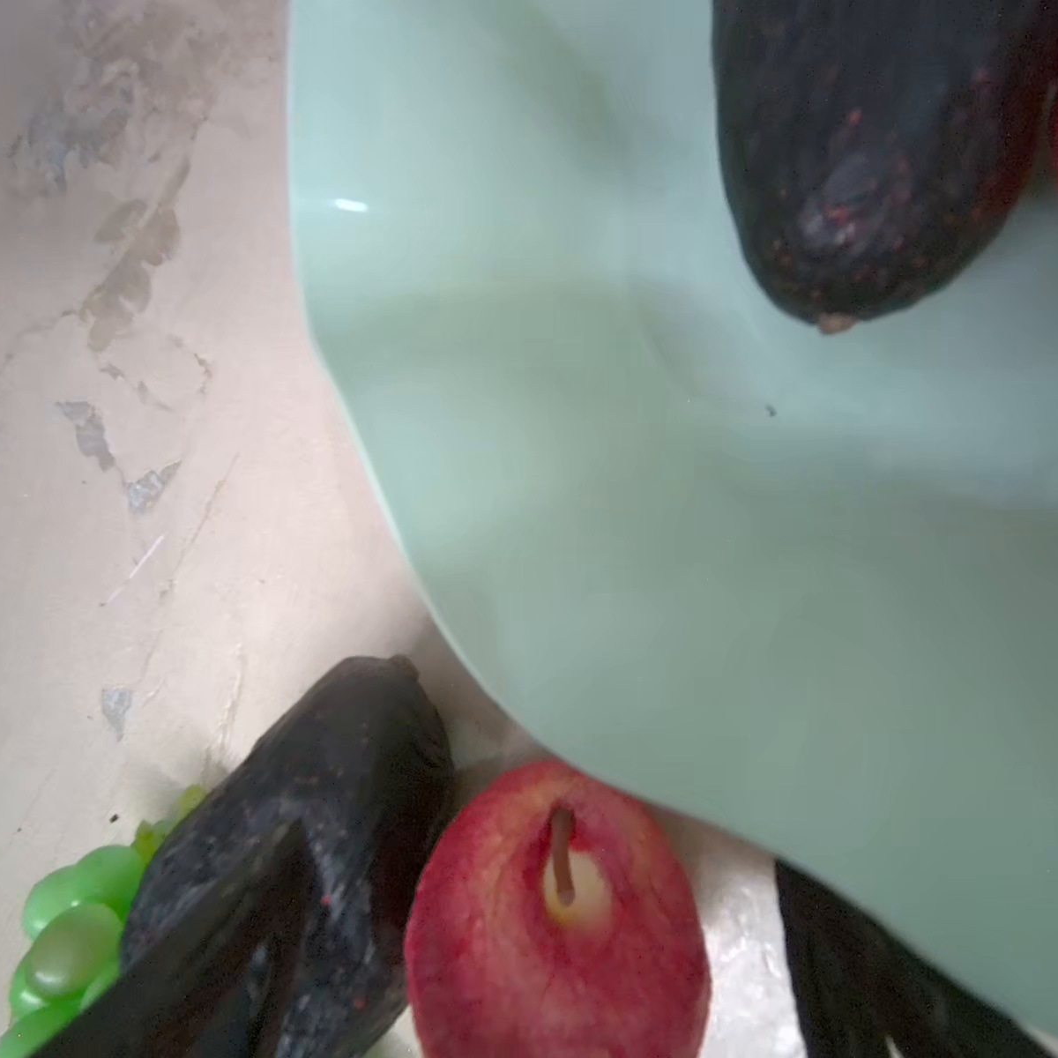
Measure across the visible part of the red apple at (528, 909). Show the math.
Actual size: about 4.9 cm
Opposite edges: (412, 909), (695, 909)
Size in the image = 695 - 412 = 283 px
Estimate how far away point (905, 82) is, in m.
0.08
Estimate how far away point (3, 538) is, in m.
0.24
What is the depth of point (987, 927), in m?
0.06
